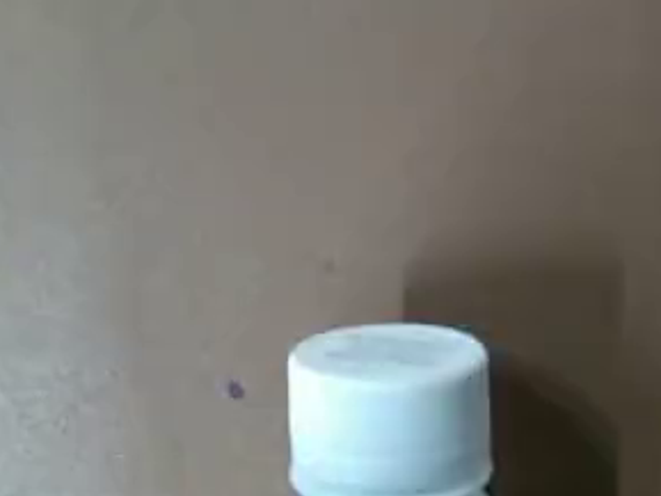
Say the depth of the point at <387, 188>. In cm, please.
14.5
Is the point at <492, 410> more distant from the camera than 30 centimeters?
No.
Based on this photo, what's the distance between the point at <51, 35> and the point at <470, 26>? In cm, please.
6.7
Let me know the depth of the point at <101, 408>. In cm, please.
16.3
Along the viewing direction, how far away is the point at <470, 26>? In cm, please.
13.8
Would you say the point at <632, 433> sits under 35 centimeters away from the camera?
Yes.
